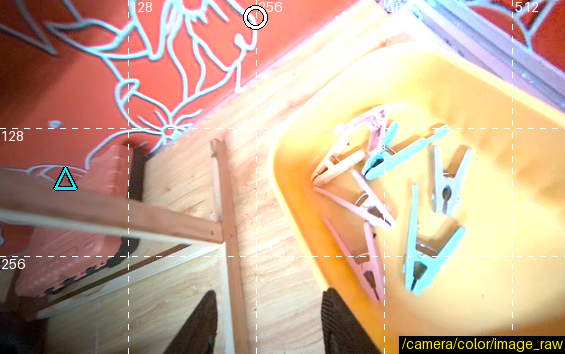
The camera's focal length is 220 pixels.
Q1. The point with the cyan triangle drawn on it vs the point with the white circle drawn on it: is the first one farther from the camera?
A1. Yes

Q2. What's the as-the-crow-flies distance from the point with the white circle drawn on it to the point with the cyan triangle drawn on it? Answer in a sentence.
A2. As the crow flies, the point with the white circle drawn on it to the point with the cyan triangle drawn on it is 49.0 centimeters.

